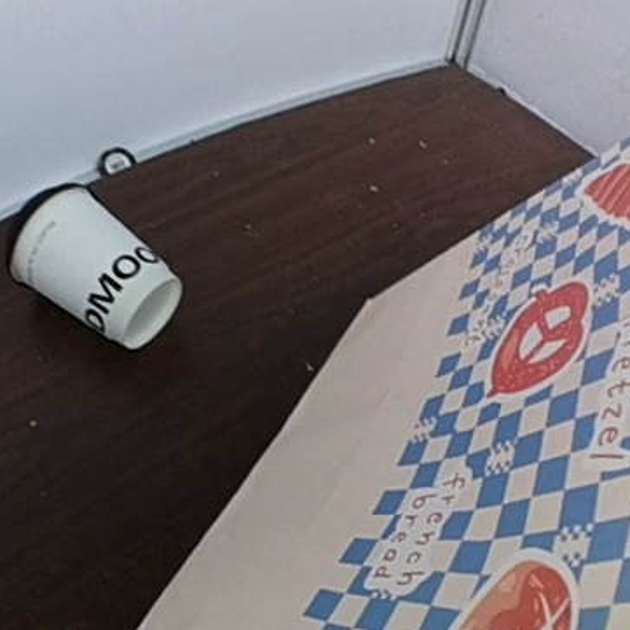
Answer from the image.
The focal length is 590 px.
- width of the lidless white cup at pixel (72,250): 2.8 inches
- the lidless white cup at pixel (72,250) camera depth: 14.9 inches
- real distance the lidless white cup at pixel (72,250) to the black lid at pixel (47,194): 2.1 inches
